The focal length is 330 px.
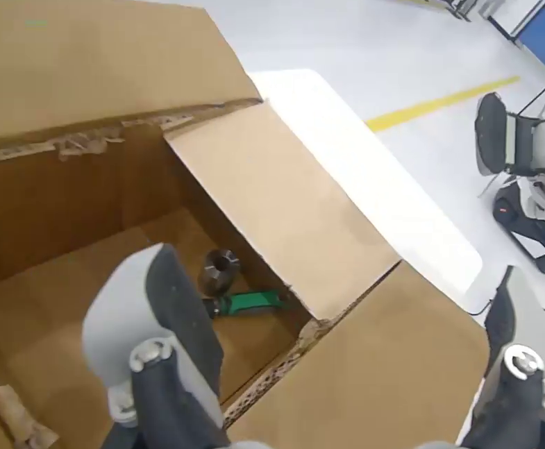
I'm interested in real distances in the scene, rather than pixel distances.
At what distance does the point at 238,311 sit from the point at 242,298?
15 millimetres

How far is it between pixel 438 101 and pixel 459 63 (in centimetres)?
113.5

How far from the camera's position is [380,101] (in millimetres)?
2209

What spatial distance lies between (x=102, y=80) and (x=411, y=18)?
4050 millimetres

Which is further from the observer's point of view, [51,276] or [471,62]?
[471,62]

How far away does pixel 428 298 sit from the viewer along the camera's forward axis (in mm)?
286

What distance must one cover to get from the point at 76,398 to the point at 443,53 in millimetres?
3985

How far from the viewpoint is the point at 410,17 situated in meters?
3.403

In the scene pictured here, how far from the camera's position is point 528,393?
0.200 feet

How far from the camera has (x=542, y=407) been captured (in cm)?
6.0

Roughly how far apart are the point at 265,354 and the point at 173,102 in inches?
10.61

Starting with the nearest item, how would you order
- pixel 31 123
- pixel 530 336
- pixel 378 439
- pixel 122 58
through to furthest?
1. pixel 530 336
2. pixel 378 439
3. pixel 31 123
4. pixel 122 58

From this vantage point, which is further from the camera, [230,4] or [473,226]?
[230,4]

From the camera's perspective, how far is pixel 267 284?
1.270 feet

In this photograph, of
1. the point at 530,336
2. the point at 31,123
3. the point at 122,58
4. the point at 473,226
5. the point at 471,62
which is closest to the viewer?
the point at 530,336

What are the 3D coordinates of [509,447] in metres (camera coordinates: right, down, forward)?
(0.046, 0.044, 0.053)

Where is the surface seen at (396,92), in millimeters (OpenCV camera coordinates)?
(895, -970, 2363)

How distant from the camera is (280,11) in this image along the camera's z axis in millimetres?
2328

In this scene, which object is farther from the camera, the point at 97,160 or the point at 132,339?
the point at 97,160

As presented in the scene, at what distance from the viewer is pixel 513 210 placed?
1.777 metres

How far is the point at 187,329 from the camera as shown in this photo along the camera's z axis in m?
0.101

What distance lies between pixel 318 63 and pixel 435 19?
8.719 ft

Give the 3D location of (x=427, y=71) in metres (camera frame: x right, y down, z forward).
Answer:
(1.343, -1.366, 2.802)
